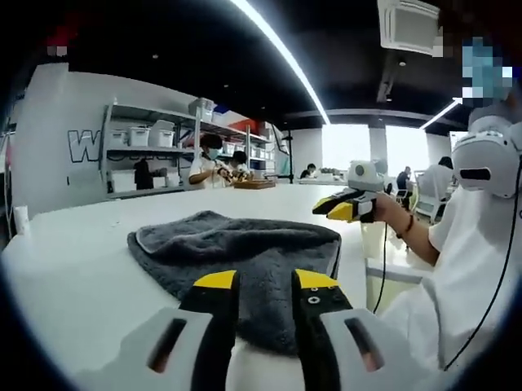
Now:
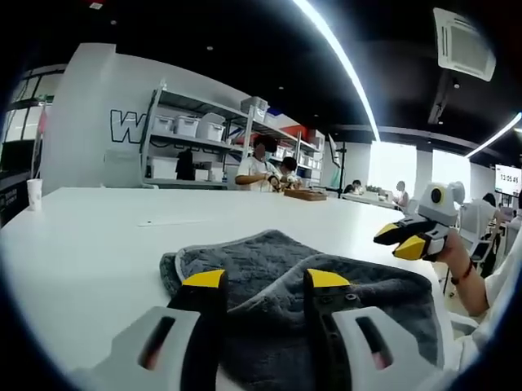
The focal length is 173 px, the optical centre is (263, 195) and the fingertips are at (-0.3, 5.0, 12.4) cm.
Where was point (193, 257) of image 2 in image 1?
[148, 232]
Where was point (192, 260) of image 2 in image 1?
[147, 234]
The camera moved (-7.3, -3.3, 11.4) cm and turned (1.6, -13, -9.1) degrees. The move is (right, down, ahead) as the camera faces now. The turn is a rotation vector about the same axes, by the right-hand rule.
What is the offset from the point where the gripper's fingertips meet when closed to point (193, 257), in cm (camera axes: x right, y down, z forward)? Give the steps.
In image 1: (148, 232)
Lens distortion: large, but it has little effect on this depth
Corrected for the turn = (148, 232) rotated by (-1.6, 13, 9.1) degrees = (193, 219)
Disparity in y = 219 - 257 = -38 px
Pixels from centre = 219 - 195 = 24 px
Depth = (focal length · move down - pixels from centre · move ahead) / disparity = (173 · (-3.3) - 24 · 11.4) / (-38) = (-570.9 - 273.6) / (-38) = -844.5 / (-38) = 22.2 cm
Right of the camera ≈ -10.2 cm
Down from the camera ≈ 9.0 cm
From the fingertips = (right, down, depth) - fingertips = (-10.2, 9.0, 22.2) - (-0.3, 5.0, 12.4) = (-9.9, 4.0, 9.8) cm
Between the fingers? no
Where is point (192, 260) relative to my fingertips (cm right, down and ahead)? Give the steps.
In image 1: (147, 234)
Lens distortion: large, but it has little effect on this depth
Corrected for the turn = (147, 234) rotated by (-1.6, 13, 9.1) degrees = (192, 220)
Disparity in y = 220 - 260 = -40 px
Pixels from centre = 220 - 195 = 25 px
Depth = (focal length · move down - pixels from centre · move ahead) / disparity = (173 · (-3.3) - 25 · 11.4) / (-40) = (-570.9 - 285) / (-40) = -855.9 / (-40) = 21.4 cm
Right of the camera ≈ -10.0 cm
Down from the camera ≈ 9.1 cm
From the fingertips = (right, down, depth) - fingertips = (-10.0, 9.1, 21.4) - (-0.3, 5.0, 12.4) = (-9.7, 4.1, 9.0) cm
Between the fingers? no
